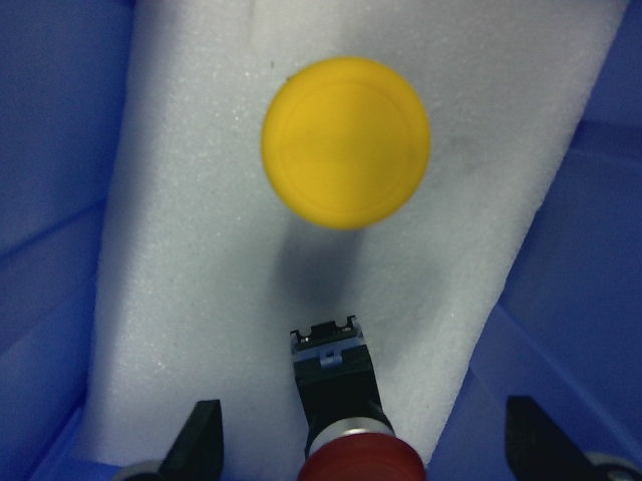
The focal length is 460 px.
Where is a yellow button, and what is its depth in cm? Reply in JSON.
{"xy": [346, 127], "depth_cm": 10.2}
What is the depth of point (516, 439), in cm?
13.1
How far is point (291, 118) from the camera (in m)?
0.101
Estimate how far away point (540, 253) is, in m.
0.189
